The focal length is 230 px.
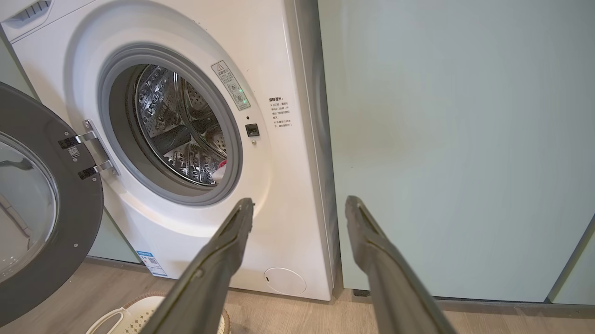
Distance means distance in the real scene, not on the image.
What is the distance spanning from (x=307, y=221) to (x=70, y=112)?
0.569 m

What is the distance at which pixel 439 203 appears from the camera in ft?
1.239

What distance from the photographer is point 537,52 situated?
258 millimetres

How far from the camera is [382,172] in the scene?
374mm

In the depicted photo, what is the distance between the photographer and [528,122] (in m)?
0.294

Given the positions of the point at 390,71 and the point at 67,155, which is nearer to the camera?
the point at 390,71

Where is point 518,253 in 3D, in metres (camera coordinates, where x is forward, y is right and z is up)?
(0.391, 0.400, -0.155)

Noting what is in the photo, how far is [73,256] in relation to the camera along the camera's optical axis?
472mm

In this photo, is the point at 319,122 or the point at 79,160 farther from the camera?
the point at 79,160

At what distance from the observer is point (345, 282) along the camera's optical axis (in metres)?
0.520

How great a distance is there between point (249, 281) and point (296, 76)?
1.767 ft

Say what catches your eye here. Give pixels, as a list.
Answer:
- large round black-rimmed glass door [86,222]

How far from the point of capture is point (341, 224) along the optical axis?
0.447 metres

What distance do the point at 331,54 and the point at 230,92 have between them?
0.176 metres

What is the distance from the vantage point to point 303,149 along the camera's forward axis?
1.240ft

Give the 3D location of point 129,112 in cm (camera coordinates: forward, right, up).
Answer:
(51.6, -39.1, 12.9)

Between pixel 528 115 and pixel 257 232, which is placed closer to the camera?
pixel 528 115

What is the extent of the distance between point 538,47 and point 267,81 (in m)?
0.347
